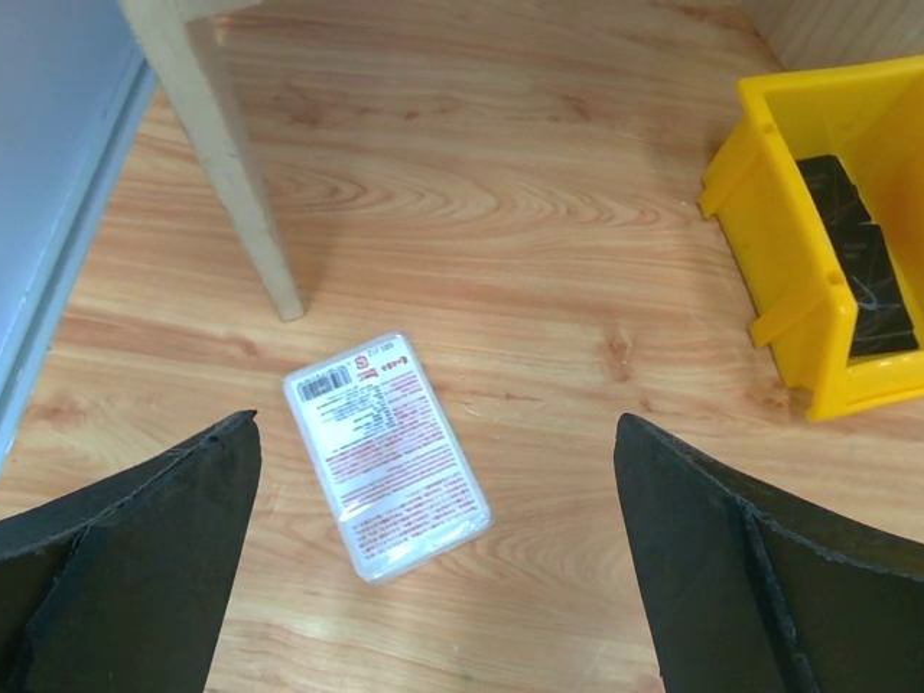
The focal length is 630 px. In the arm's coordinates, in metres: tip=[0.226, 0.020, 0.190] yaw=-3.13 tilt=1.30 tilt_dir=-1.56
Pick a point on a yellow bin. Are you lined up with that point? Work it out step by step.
Yellow bin: at (882, 114)
Going straight down, the gripper lands at: (435, 522)
Error right in the image ≈ 0.265 m
Error up in the image ≈ 0.234 m
Image right, in the arm's axes = (cos(yaw), sin(yaw)) = (cos(-3.13), sin(-3.13)) = (-1.000, -0.012)
Image up, in the arm's axes = (-sin(yaw), cos(yaw)) = (0.012, -1.000)
Move = error right × image right + error up × image up = 0.265 × (-1.000, -0.012) + 0.234 × (0.012, -1.000) = (-0.262, -0.237) m
New position = tip + move = (0.226, 0.020) + (-0.262, -0.237) = (-0.036, -0.217) m
Length of the move = √((-0.262)² + (-0.237)²) = 0.353 m
Lined up (within 0.02 m)? 0.353 ≥ 0.02, so no
